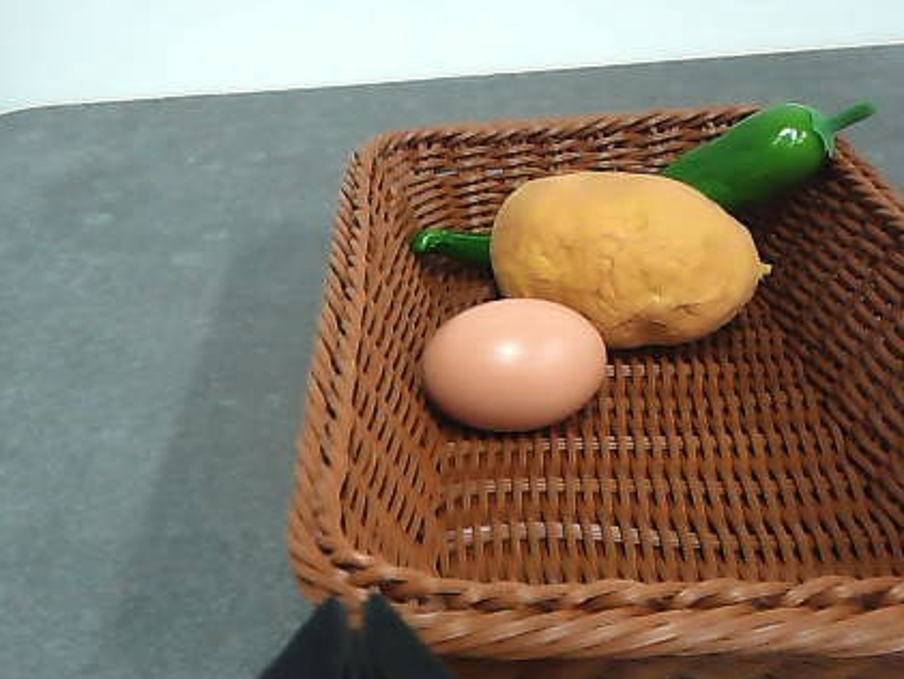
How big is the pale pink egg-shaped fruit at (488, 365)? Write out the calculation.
Physical size ≈ 5.9 cm
Endpoints: (421, 365), (604, 365)
Size in the image = 604 - 421 = 183 px
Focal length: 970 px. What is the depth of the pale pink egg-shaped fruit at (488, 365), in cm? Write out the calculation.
Distance from the camera = focal length * physical size / size in the image = 970 * 5.9 / 183 = 31.3 cm
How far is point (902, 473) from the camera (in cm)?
28.4
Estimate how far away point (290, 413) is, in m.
0.37
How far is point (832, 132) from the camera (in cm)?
36.6
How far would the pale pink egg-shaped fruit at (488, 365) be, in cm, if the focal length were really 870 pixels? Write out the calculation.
Distance from the camera = focal length * physical size / size in the image = 870 * 5.9 / 183 = 28.0 cm
